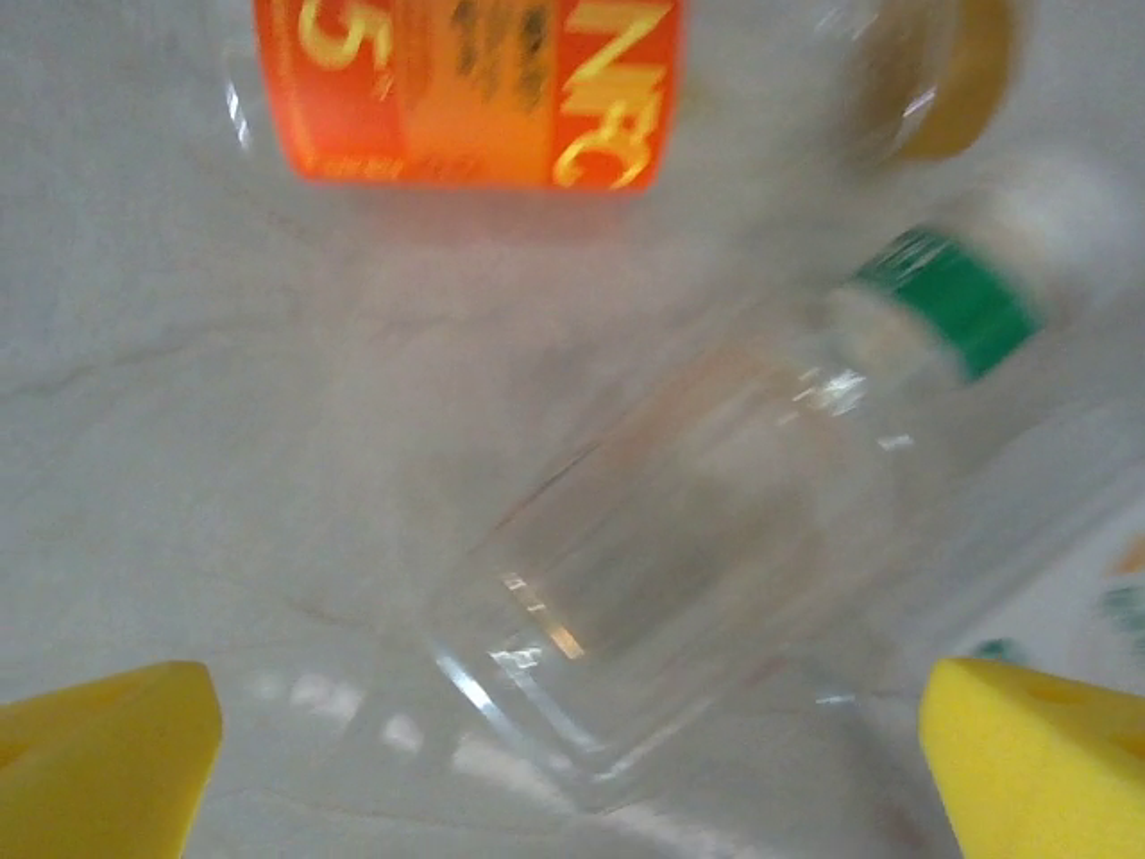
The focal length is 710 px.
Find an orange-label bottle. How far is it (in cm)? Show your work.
Pixel: (519, 93)
Edges: (269, 94), (673, 94)
Span in the image = 673 - 269 = 404 px
Actual span ≈ 7.7 cm
Distance from the camera = focal length · actual span / span in the image = 710 · 7.7 / 404 = 13.5 cm
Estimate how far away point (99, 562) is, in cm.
18.7
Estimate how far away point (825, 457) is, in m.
0.185
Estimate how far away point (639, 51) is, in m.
0.123
